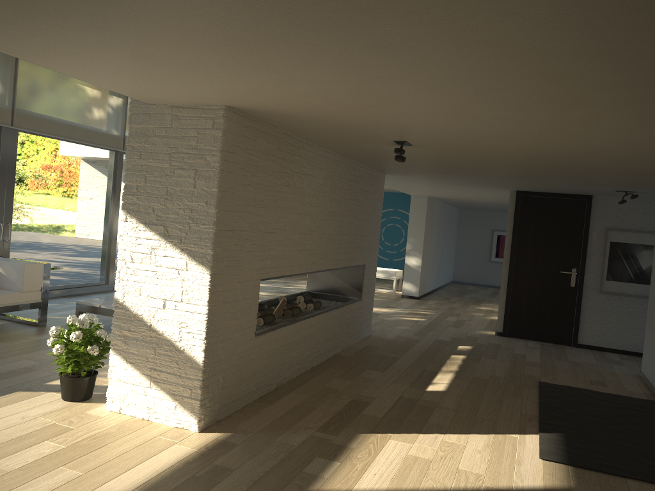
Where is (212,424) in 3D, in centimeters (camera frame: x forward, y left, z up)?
(354, 72, -116)

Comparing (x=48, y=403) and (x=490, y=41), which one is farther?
(x=48, y=403)

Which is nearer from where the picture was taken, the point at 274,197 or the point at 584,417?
the point at 274,197

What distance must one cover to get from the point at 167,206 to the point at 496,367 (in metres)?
3.85

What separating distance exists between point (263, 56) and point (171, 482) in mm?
2033

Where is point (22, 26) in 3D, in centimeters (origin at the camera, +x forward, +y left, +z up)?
(212, 114, 79)

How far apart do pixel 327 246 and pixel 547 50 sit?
3.47m

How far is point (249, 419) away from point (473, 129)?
2309mm

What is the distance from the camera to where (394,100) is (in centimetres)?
279

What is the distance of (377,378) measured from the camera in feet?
16.2

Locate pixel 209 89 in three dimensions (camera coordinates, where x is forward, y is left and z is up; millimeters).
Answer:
(2940, 612, 769)

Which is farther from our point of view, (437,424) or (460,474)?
(437,424)

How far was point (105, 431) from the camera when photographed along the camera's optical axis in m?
3.29

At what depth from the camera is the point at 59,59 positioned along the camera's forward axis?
8.43 feet

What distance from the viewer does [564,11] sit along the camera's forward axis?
1.53 meters

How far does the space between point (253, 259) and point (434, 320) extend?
512cm

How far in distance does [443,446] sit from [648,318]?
3510 mm

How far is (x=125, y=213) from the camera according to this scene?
141 inches

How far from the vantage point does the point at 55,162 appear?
23.9ft

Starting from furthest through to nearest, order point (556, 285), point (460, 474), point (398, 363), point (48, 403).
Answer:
point (556, 285) → point (398, 363) → point (48, 403) → point (460, 474)

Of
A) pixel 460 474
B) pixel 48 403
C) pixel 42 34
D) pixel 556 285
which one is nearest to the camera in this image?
pixel 42 34

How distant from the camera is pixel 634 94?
2.31 m

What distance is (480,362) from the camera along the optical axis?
233 inches
